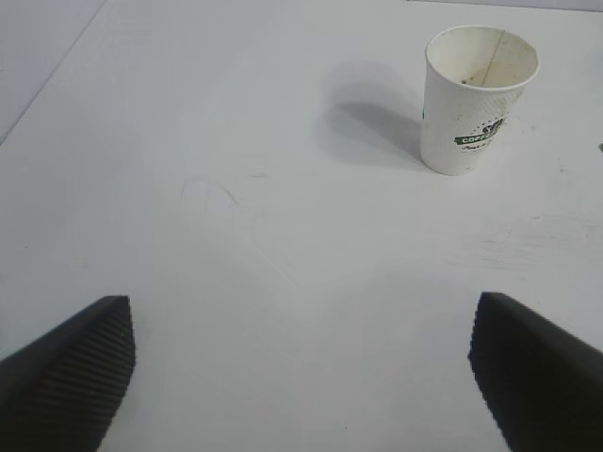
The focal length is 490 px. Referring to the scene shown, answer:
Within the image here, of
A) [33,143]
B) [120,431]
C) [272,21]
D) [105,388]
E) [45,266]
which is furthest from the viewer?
[272,21]

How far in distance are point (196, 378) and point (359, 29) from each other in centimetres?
47.3

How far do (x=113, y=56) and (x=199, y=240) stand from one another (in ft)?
1.02

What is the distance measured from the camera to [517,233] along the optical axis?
0.43 metres

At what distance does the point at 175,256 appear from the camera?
419mm

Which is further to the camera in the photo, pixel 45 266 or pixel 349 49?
pixel 349 49

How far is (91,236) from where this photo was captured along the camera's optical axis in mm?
433

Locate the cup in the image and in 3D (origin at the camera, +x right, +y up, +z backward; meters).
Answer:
[480, 99], at (0.129, 0.085, -0.367)

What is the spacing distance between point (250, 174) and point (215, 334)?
165 mm

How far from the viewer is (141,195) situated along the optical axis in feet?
1.51

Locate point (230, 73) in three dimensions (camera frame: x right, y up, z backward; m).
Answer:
(-0.091, 0.165, -0.576)

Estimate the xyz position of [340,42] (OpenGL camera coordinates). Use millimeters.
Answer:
(42, 214, -611)

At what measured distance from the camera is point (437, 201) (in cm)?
45.0

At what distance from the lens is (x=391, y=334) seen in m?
0.37

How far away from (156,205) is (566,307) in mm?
359

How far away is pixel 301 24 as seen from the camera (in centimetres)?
63.9

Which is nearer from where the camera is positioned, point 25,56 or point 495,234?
point 495,234

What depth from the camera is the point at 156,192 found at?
463 mm
